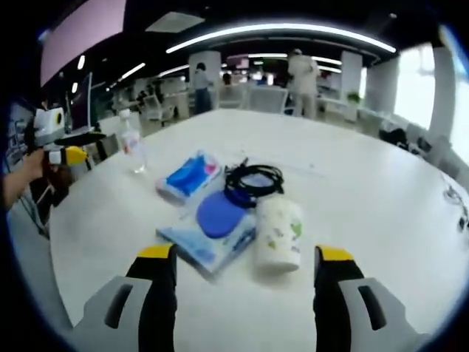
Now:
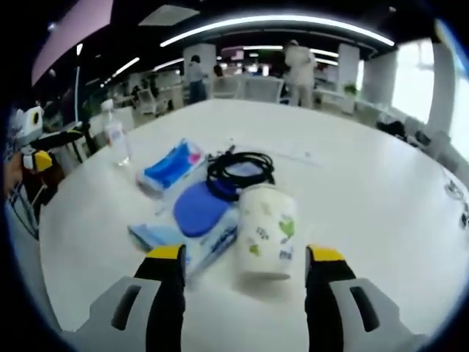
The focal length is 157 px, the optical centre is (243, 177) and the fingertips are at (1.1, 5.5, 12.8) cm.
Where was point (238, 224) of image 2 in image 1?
[256, 227]
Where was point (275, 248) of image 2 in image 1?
[287, 244]
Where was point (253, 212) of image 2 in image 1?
[270, 217]
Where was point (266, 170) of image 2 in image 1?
[276, 181]
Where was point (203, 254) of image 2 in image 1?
[226, 252]
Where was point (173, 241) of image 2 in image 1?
[198, 242]
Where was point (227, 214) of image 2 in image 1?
[244, 219]
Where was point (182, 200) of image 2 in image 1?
[203, 207]
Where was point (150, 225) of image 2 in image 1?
[175, 228]
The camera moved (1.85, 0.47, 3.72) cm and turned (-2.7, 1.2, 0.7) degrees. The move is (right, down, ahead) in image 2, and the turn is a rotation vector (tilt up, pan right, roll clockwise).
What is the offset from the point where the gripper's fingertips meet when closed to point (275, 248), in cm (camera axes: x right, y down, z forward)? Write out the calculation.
Same point in image 1: (287, 244)
Lens distortion: small
Without the rotation = (287, 244) rotated by (2.7, -1.2, -0.7) degrees = (283, 235)
Disparity in y = 235 − 248 = -13 px
Pixels from centre = 235 − 177 = 58 px
Depth = (focal length × move down − pixels from centre × move ahead) ÷ disparity = (157 × 0.47 − 58 × 3.72) ÷ (-13) = (73.79 − 215.76) ÷ (-13) = -141.97 ÷ (-13) = 10.9 cm
Right of the camera ≈ 2.4 cm
Down from the camera ≈ 5.4 cm
From the fingertips = (right, down, depth) − fingertips = (2.4, 5.4, 10.9) − (1.1, 5.5, 12.8) = (1.3, -0.1, -1.9) cm
If I closed now, would that point be between the fingertips? yes
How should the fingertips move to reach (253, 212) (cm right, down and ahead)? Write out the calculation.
Same point in image 1: (270, 217)
Lens distortion: small
Without the rotation = (270, 217) rotated by (2.7, -1.2, -0.7) degrees = (267, 209)
Disparity in x = 267 − 253 = 14 px
Pixels from centre = 267 − 243 = 24 px
Depth = (focal length × move right − pixels from centre × move ahead) ÷ disparity = (157 × 1.85 − 24 × 3.72) ÷ 14 = (290.45 − 89.28) ÷ 14 = 201.17 ÷ 14 = 14.4 cm
Right of the camera = (x − centre x) × depth ÷ focal length = (253 − 243) × 14.4 ÷ 157 = 0.9 cm
Down from the camera = (y − centre y) × depth ÷ focal length = (212 − 177) × 14.4 ÷ 157 = 3.2 cm
From the fingertips = (right, down, depth) − fingertips = (0.9, 3.2, 14.4) − (1.1, 5.5, 12.8) = (-0.2, -2.3, 1.6) cm
If I closed now, would that point be between the fingertips? no
